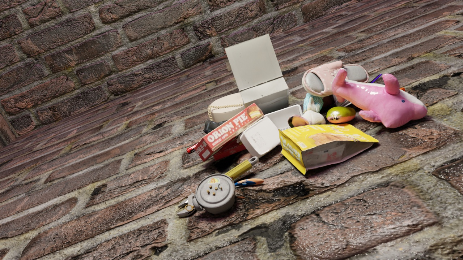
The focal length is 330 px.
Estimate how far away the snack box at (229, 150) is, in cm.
115.8
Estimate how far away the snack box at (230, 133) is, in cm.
110.5
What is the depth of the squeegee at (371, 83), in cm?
106.5
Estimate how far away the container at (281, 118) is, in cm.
113.8
